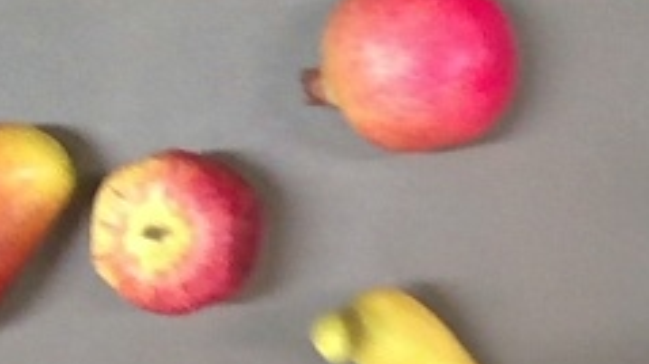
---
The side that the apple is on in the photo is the left.
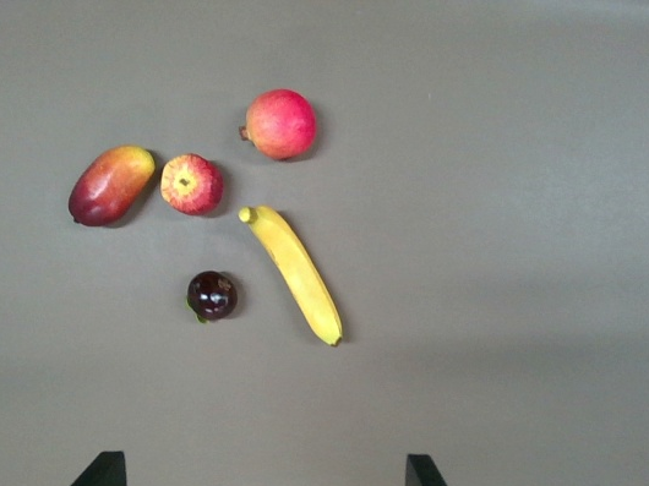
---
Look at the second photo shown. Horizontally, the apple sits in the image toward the left.
